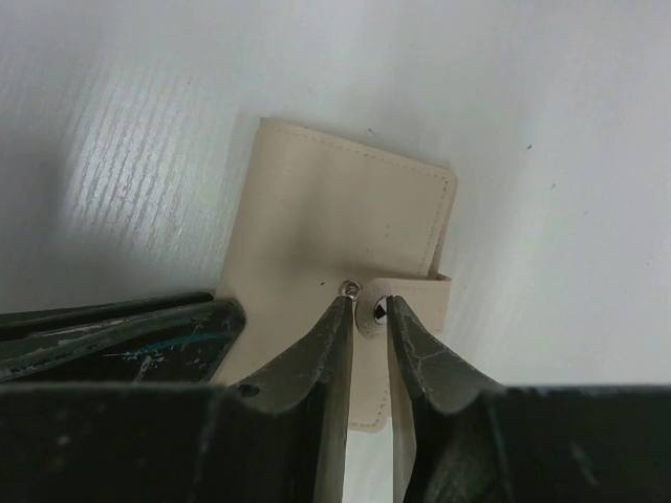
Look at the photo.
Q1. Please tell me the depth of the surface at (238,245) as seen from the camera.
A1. The surface at (238,245) sits about 16.9 cm away.

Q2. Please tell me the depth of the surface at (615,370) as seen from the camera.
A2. The surface at (615,370) sits about 21.0 cm away.

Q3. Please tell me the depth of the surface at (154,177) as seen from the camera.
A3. The surface at (154,177) sits about 16.3 cm away.

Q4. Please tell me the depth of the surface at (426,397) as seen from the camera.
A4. The surface at (426,397) sits about 6.7 cm away.

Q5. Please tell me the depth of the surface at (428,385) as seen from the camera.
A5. The surface at (428,385) sits about 7.5 cm away.

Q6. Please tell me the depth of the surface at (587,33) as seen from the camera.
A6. The surface at (587,33) sits about 18.4 cm away.

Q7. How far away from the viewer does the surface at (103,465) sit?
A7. About 3.2 cm.

